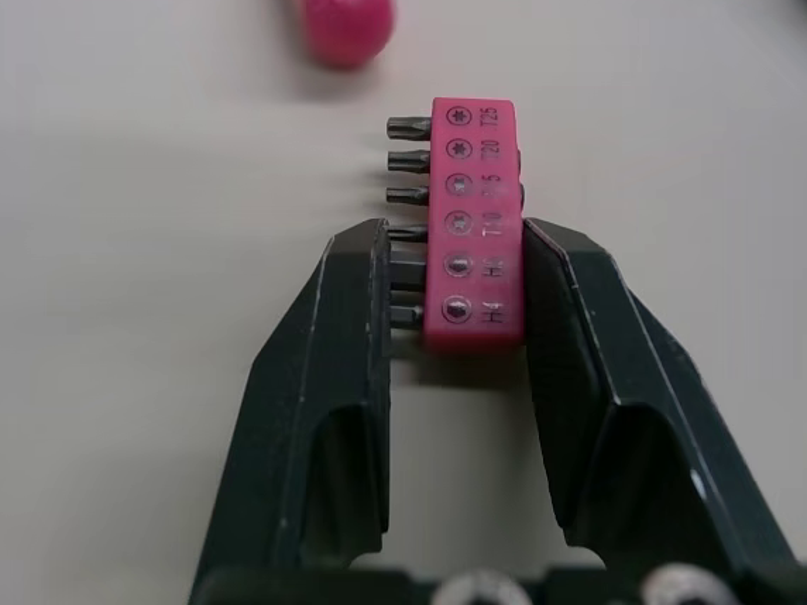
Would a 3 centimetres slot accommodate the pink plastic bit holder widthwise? Yes
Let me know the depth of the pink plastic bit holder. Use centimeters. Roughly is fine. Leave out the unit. 10
